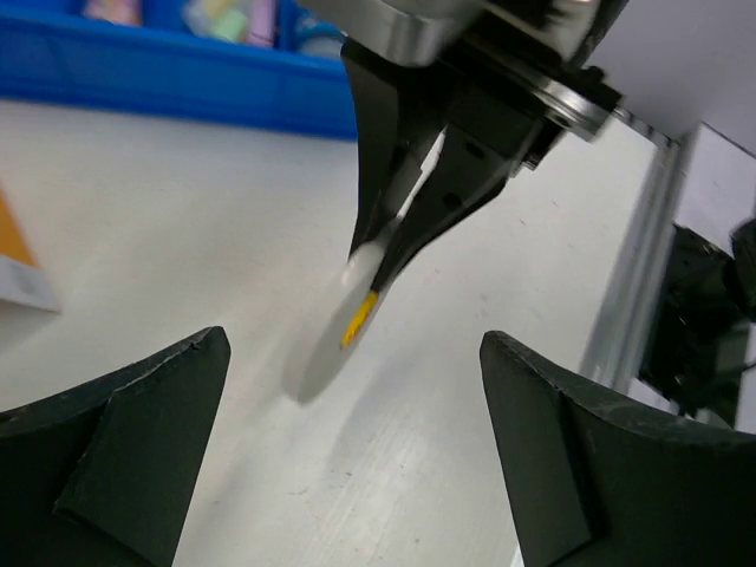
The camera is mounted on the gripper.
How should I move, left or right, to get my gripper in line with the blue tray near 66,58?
left
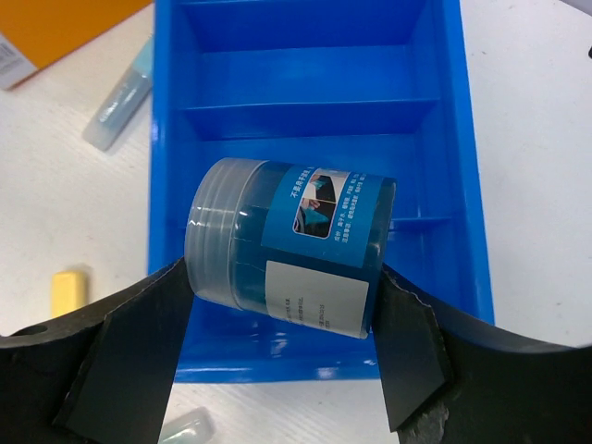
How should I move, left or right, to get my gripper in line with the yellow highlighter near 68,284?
left
